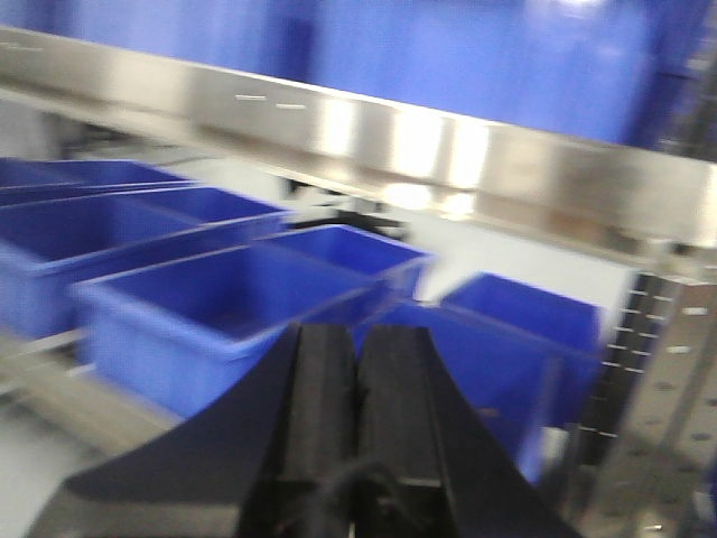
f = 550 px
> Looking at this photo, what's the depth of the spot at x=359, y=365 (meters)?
It's about 0.108 m away.
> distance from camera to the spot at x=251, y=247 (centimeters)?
I'd estimate 139.6 cm.
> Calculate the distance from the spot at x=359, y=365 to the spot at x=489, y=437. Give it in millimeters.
About 31 mm.
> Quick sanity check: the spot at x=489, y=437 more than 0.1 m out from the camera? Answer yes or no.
no
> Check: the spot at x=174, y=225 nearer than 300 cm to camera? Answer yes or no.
yes
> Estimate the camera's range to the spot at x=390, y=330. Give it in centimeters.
I'd say 11.8 cm.
